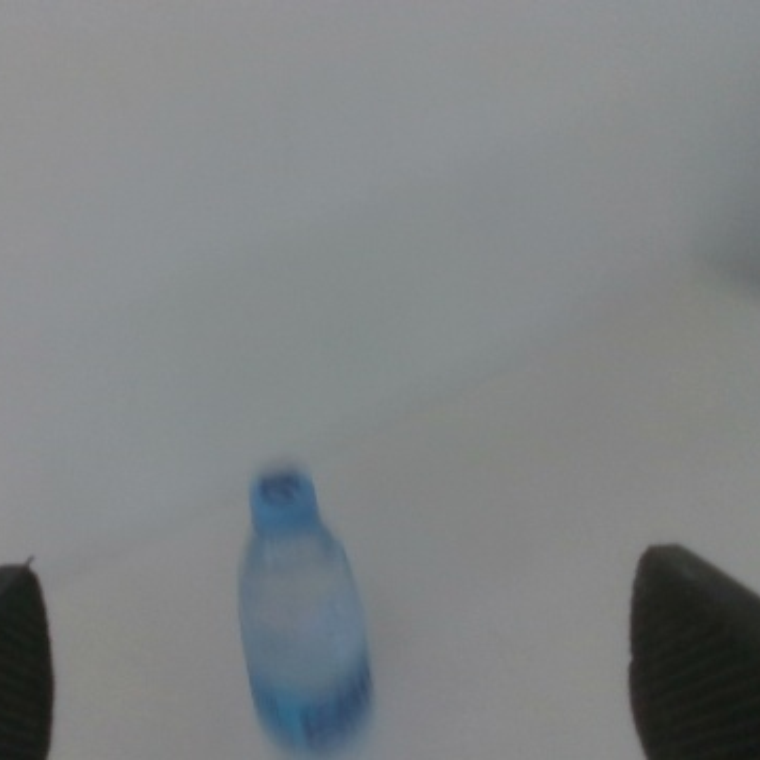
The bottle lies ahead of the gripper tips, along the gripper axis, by 0.28 m.
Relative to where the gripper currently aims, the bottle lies 0.01 m left and 0.21 m down.
